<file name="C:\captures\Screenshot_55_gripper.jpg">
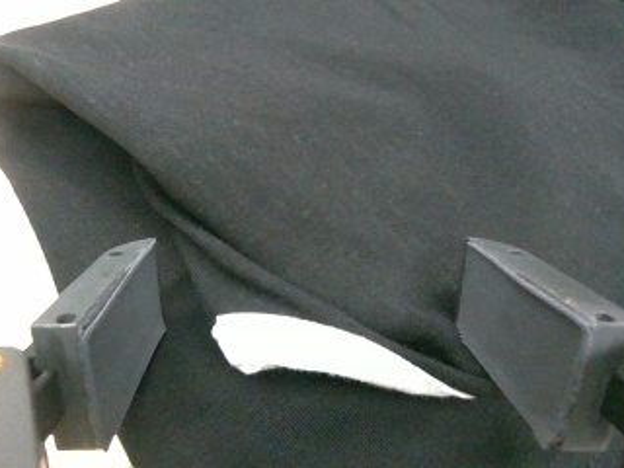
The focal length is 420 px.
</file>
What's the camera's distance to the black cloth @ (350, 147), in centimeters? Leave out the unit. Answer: 16.9
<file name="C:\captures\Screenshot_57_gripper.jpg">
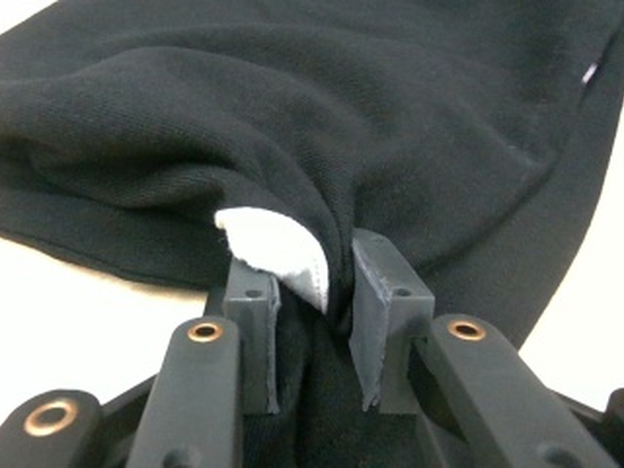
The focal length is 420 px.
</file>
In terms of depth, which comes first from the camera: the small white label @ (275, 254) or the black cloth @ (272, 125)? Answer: small white label
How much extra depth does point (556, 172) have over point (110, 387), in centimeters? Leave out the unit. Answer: 7.9
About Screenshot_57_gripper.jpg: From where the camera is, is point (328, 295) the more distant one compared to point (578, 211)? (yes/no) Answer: no
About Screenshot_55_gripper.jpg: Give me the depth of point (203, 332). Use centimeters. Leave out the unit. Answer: 12.2
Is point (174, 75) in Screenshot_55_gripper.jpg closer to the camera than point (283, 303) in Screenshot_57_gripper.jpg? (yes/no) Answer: no
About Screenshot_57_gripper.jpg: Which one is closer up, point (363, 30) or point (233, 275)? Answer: point (233, 275)
